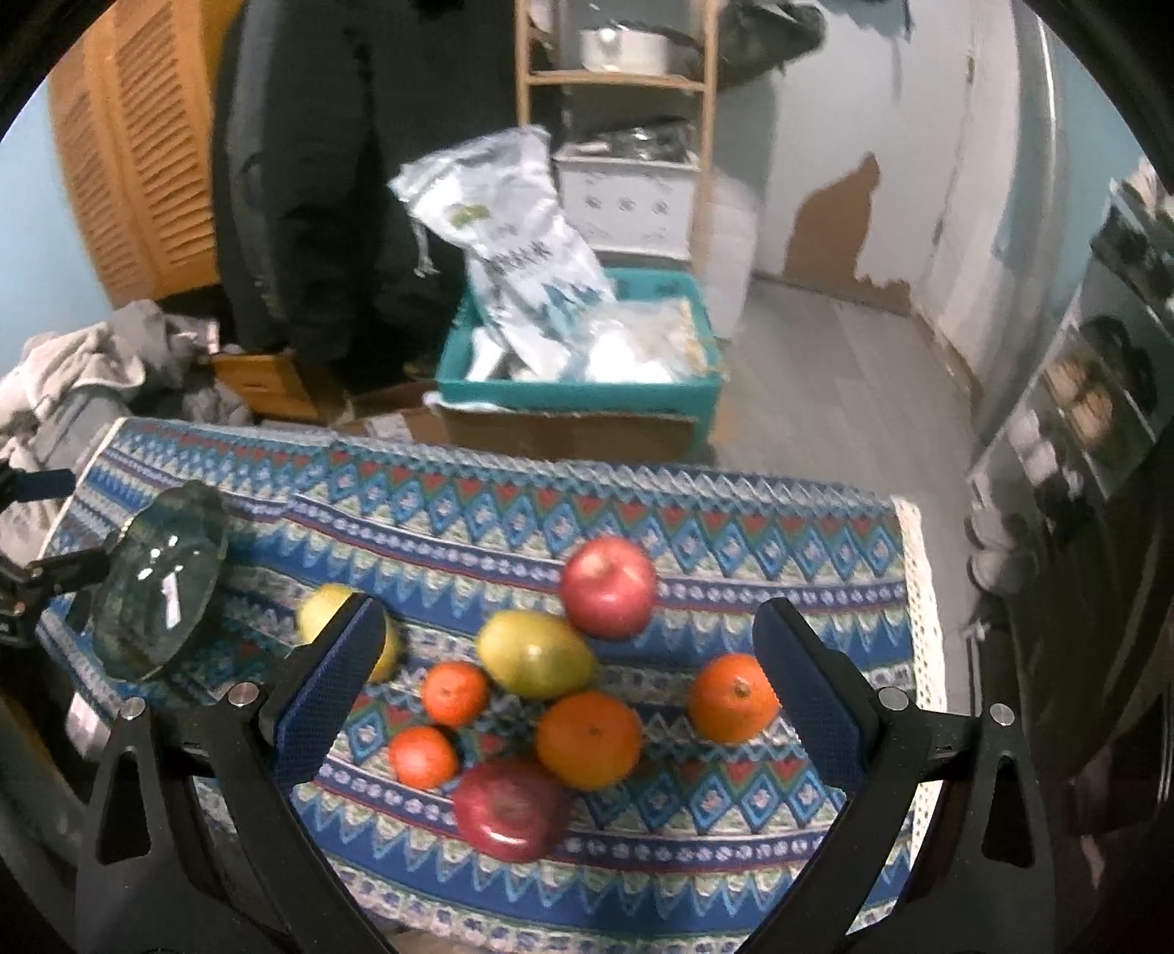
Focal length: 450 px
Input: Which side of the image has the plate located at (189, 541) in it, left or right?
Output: left
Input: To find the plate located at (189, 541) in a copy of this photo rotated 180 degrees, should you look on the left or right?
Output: right
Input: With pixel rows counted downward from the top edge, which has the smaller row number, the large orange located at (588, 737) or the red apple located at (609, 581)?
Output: the red apple
